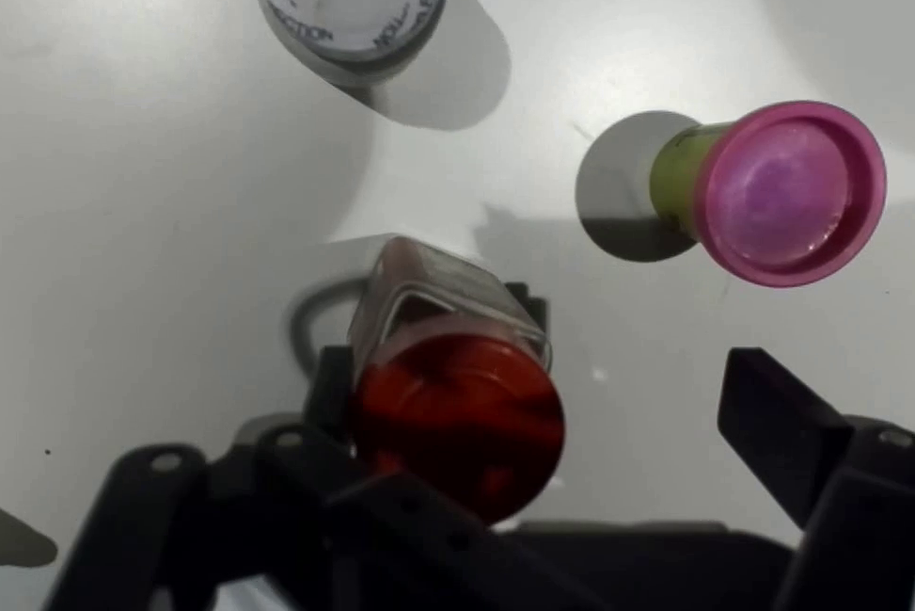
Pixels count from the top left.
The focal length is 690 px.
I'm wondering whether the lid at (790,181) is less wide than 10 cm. Yes.
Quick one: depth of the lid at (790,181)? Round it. About 19 cm.
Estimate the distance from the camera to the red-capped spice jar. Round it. About 14 cm.
